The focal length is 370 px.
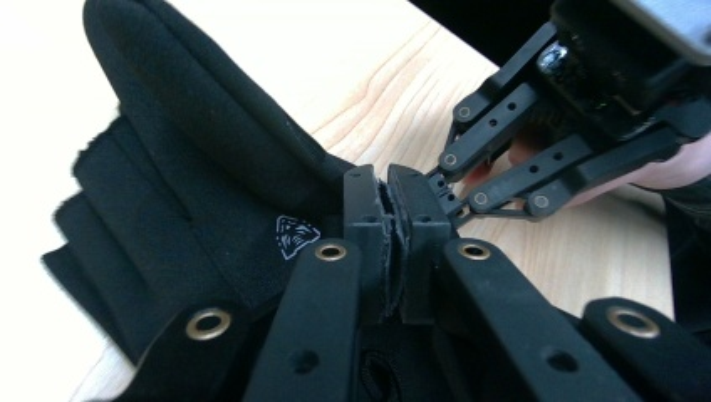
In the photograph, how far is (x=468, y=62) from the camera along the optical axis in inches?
12.63

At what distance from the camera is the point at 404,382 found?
14.8cm

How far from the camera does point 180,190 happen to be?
0.512ft

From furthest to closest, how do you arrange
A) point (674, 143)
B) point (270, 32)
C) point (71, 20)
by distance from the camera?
1. point (270, 32)
2. point (71, 20)
3. point (674, 143)

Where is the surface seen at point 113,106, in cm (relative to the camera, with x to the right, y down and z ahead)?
(-11.4, -4.5, 16.9)

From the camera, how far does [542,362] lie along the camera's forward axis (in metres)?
0.049

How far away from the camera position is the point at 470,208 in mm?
152

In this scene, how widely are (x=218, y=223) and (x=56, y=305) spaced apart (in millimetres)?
60

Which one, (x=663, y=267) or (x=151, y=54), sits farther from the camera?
(x=663, y=267)

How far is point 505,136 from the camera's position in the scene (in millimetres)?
163

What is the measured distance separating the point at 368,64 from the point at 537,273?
0.178 m

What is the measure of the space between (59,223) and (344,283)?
4.90 inches

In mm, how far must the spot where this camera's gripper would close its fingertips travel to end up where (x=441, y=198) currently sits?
51

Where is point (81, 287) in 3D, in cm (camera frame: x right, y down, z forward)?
(-9.8, 3.1, 12.9)

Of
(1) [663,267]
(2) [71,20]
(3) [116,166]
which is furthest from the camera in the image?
(1) [663,267]

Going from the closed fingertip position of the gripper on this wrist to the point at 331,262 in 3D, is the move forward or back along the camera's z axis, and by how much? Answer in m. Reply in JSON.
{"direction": "back", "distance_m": 0.040}

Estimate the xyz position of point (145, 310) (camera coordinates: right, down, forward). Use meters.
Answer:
(-0.070, 0.036, 0.120)

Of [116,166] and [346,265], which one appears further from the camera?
[116,166]

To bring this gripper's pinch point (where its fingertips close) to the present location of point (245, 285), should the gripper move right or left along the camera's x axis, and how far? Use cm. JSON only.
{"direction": "left", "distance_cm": 5.2}

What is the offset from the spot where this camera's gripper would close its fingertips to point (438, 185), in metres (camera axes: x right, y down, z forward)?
(0.027, -0.015, 0.047)

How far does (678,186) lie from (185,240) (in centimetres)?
24.6

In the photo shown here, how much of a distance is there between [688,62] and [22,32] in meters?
0.263

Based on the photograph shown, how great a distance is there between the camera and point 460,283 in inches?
2.67

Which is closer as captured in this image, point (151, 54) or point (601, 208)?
point (151, 54)

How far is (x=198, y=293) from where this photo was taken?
0.429ft

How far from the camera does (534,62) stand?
156 mm

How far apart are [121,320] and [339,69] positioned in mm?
192
